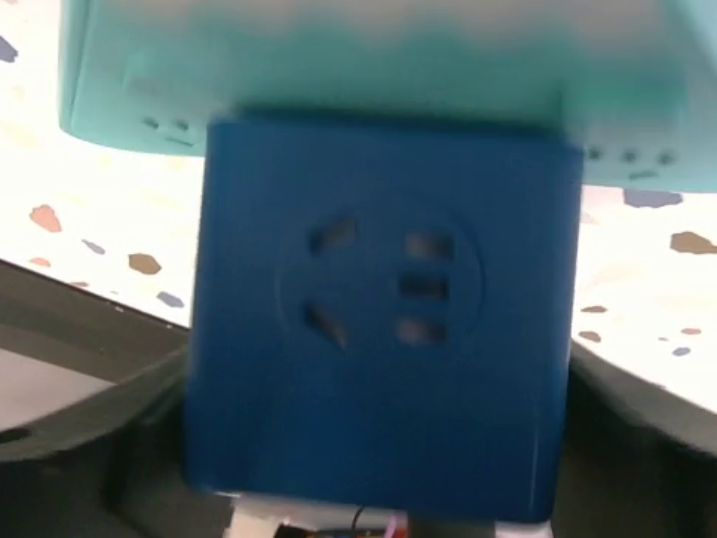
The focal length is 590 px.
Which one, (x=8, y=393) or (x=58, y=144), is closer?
(x=58, y=144)

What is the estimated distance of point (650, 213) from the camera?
0.573 ft

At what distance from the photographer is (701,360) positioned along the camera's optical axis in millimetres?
256

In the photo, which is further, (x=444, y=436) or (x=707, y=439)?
(x=444, y=436)

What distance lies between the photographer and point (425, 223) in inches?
3.58

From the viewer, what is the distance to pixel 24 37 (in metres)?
0.153

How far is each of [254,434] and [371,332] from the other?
0.025 meters

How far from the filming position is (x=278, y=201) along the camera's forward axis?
93mm

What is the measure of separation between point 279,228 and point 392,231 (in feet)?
0.059

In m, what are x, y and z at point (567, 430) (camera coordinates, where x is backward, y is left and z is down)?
(-0.095, -0.034, 0.027)

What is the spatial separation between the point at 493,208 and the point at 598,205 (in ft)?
0.334

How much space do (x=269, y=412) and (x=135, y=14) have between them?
62 mm

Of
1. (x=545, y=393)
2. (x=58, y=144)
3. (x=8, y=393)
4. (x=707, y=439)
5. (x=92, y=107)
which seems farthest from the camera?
(x=8, y=393)

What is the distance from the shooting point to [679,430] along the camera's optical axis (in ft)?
0.230

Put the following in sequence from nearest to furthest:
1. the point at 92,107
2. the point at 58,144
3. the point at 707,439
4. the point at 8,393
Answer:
1. the point at 707,439
2. the point at 92,107
3. the point at 58,144
4. the point at 8,393

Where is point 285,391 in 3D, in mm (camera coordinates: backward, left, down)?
(-93, 11, 19)

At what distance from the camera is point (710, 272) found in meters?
0.197

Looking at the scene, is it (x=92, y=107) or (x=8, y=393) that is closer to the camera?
(x=92, y=107)

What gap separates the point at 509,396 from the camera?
0.295ft

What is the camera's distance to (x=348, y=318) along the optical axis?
93 mm

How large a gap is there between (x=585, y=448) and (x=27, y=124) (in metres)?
0.182

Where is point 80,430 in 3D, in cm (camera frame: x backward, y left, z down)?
(-7.5, 3.5, 2.0)
